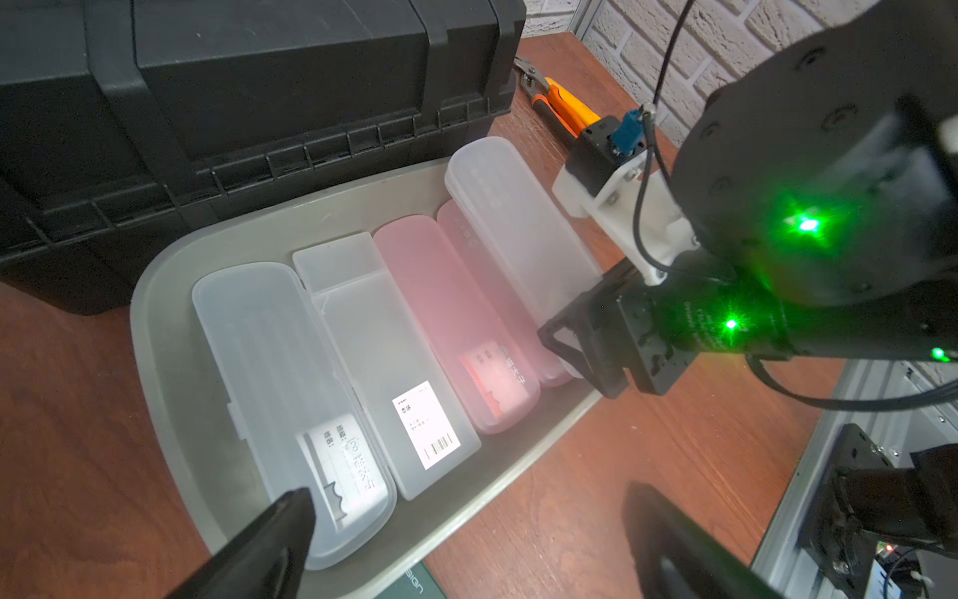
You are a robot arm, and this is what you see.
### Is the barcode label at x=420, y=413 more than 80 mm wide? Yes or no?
no

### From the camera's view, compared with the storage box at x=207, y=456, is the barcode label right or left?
right

